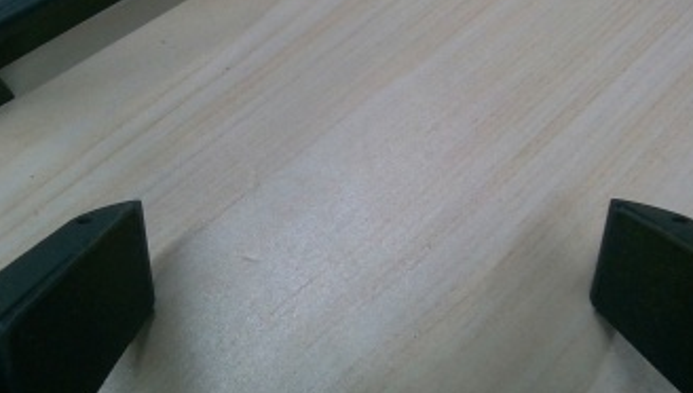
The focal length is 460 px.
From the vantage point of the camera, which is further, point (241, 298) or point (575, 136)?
point (575, 136)

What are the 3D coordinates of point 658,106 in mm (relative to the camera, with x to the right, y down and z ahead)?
(104, -30, 157)

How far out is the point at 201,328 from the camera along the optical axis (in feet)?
0.388

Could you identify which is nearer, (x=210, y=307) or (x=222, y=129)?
(x=210, y=307)

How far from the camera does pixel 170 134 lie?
0.471 feet

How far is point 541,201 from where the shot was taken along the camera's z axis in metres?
0.139

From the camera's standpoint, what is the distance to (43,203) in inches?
5.15

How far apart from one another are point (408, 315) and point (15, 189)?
121mm

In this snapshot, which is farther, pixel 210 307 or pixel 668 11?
pixel 668 11

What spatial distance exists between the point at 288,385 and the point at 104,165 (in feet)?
0.281

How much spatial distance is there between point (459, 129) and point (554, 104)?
0.114 ft

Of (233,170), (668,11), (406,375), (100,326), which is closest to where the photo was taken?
(100,326)

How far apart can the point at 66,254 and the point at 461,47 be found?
0.465 ft

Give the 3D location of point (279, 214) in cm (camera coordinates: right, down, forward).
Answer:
(-2.0, 0.5, 13.3)

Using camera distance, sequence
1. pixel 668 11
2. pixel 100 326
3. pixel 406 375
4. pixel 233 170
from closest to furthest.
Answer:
pixel 100 326
pixel 406 375
pixel 233 170
pixel 668 11

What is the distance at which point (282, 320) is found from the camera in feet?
0.395

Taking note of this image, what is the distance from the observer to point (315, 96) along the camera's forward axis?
153 millimetres

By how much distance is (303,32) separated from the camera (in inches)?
6.48

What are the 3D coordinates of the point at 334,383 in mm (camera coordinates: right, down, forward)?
(-3, 46, 114)

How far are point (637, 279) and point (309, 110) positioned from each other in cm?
10.1

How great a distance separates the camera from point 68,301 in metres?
0.067

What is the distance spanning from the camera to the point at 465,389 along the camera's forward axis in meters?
0.115

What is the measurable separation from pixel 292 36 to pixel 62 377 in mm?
131
